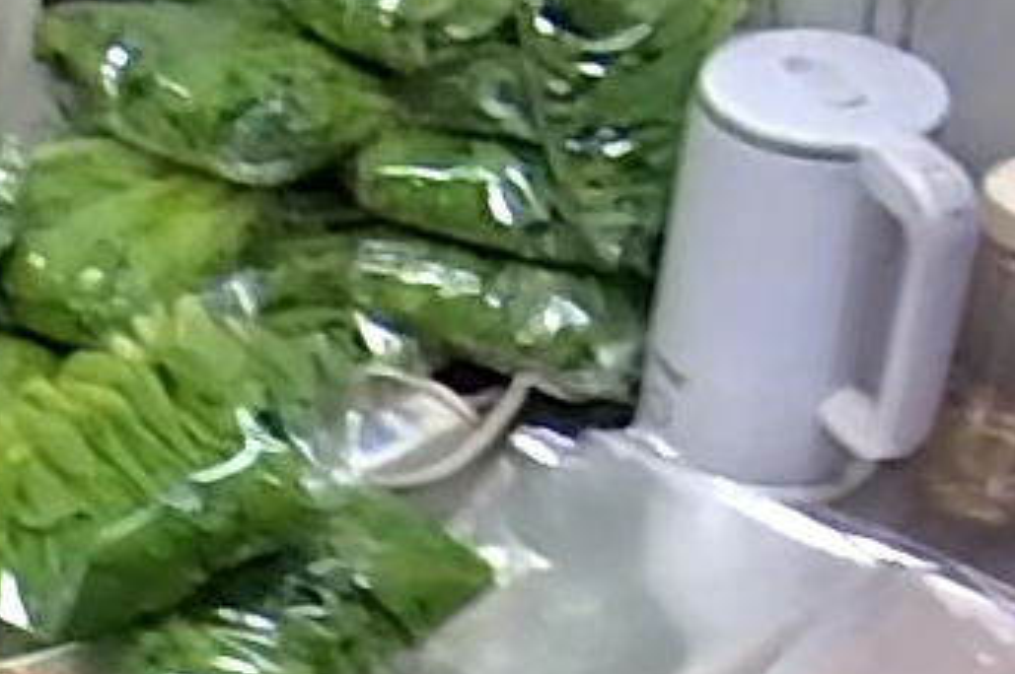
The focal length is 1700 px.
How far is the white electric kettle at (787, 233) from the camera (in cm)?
93.0
